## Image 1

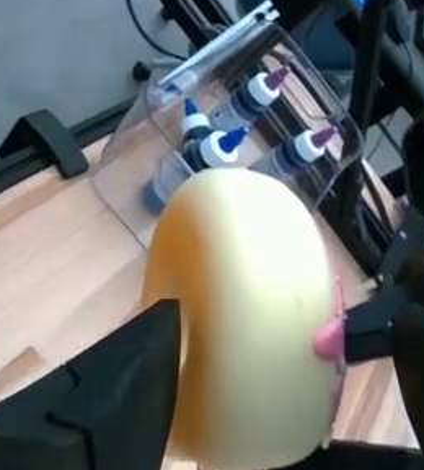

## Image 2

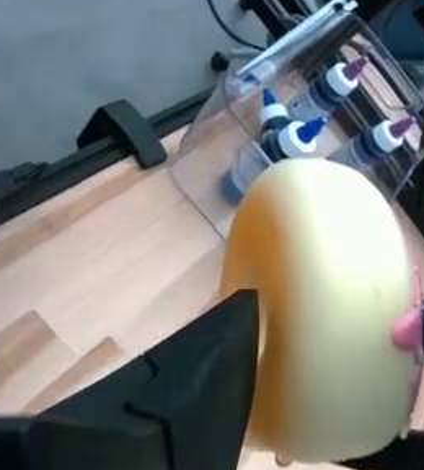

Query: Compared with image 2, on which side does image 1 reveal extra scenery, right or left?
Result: right
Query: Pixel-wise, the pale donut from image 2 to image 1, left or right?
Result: left
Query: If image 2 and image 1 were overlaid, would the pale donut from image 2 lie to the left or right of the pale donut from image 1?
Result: right
